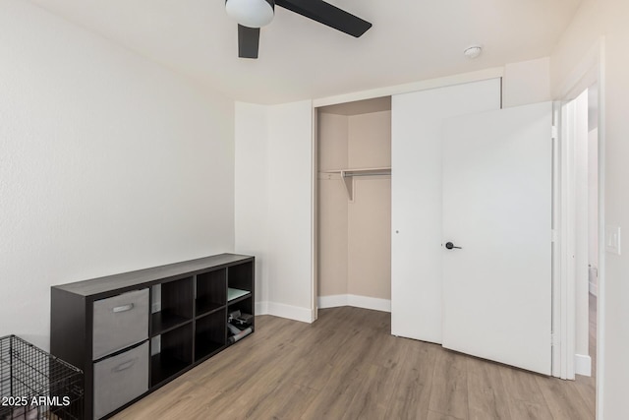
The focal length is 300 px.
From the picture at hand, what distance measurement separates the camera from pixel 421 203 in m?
2.77

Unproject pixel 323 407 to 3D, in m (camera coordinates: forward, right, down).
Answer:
(1.86, 0.06, 1.23)

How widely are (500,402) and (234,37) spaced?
298cm

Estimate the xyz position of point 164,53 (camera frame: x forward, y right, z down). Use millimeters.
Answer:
(2279, -1147, -1195)

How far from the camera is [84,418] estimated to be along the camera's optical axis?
1602mm

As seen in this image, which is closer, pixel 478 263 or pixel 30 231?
pixel 30 231

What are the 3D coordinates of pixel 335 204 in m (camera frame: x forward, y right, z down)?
(3.74, 0.27, -0.07)

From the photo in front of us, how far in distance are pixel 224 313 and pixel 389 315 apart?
1.89 meters

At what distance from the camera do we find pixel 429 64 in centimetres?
241

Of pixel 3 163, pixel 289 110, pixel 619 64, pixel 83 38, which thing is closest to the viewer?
pixel 619 64

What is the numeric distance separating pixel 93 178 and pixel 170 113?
2.82 ft

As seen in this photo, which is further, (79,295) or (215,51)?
(215,51)

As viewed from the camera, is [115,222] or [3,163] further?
[115,222]

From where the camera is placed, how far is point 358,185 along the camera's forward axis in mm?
3758

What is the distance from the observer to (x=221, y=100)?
313 centimetres

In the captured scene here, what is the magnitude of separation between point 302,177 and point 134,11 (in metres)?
1.98

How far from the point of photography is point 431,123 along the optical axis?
8.88 ft

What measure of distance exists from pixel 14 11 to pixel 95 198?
110cm

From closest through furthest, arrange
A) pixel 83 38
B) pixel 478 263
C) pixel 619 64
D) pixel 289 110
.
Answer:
pixel 619 64, pixel 83 38, pixel 478 263, pixel 289 110

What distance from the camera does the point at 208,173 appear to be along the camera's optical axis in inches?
118

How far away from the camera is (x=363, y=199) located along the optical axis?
12.3ft

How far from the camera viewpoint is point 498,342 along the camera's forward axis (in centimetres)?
233

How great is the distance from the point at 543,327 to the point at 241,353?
2.36 meters
